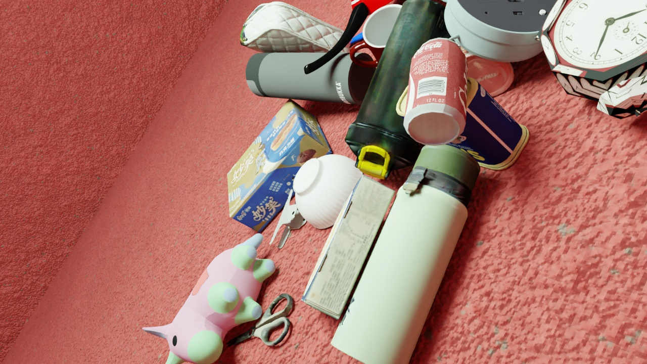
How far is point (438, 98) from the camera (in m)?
0.41
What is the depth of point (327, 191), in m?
0.66
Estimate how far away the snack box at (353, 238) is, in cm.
53.1
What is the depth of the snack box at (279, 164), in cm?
85.0
